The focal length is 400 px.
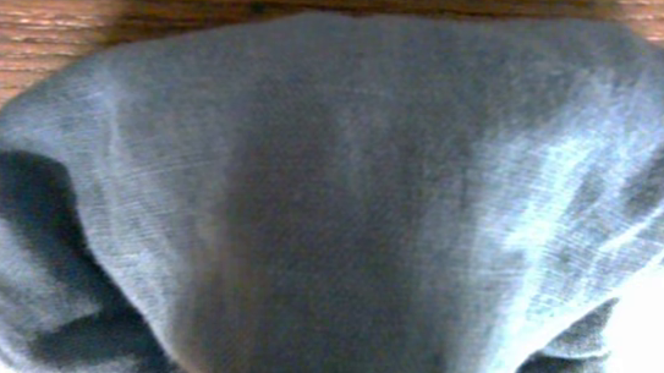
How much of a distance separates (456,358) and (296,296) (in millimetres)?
30

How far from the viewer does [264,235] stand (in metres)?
0.07

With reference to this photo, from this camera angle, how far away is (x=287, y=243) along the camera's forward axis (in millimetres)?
67

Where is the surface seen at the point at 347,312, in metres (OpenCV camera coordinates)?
(0.003, 0.021, 0.065)

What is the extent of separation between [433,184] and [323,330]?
0.03 meters

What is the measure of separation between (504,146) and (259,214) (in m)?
0.04

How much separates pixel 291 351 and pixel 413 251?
2.6cm

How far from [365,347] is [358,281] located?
1.1cm

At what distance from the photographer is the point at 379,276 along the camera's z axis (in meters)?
0.07

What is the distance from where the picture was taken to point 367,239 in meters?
0.07

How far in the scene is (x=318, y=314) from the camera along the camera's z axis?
65 millimetres

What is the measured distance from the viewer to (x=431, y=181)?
0.217 feet

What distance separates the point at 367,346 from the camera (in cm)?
6.4

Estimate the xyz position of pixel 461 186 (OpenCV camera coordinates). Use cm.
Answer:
(2.2, 0.0, 6.6)

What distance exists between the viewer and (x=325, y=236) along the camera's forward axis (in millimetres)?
67

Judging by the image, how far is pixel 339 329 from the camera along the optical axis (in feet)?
0.21

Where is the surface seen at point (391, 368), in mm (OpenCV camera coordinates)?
(10, 30, 65)
